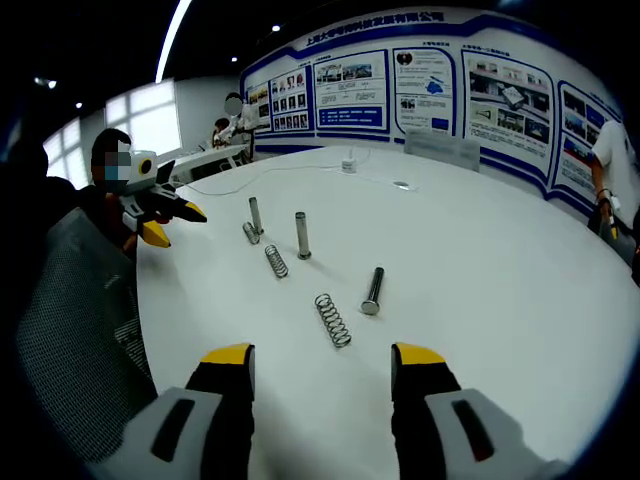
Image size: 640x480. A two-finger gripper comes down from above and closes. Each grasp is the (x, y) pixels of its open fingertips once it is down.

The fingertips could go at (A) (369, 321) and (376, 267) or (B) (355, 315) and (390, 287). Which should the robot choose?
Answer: A

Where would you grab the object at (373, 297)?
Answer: [[360, 288], [390, 293]]

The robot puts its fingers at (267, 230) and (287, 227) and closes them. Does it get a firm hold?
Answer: No

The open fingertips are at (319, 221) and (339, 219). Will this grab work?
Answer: No

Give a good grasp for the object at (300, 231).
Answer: [[291, 239], [314, 236]]

